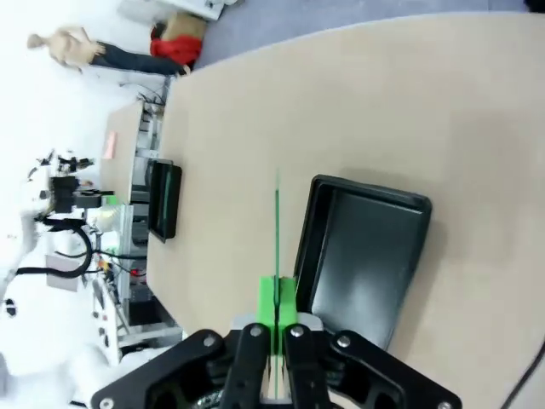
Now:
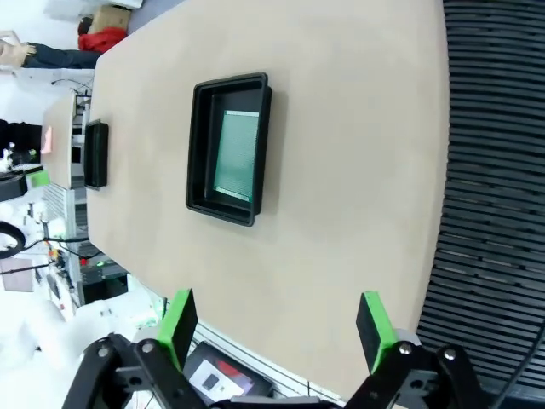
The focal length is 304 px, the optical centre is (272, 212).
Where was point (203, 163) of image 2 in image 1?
[311, 275]
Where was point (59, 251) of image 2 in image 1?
[109, 265]
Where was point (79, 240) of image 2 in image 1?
[133, 258]
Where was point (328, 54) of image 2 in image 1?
[512, 188]
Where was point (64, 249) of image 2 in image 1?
[115, 264]
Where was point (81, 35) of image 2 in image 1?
[153, 40]
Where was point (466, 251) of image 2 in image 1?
out of view
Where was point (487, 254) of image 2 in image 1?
out of view
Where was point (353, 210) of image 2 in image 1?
[492, 389]
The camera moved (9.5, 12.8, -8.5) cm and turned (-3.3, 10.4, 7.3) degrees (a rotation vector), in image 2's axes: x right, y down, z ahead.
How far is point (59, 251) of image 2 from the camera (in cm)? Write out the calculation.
Match in image 1: (109, 265)
Lens distortion: too large to triangulate
Depth by eye ~ 161.6 cm
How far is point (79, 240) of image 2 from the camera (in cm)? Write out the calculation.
Match in image 1: (133, 258)
Lens distortion: too large to triangulate
Depth by eye ~ 161.4 cm
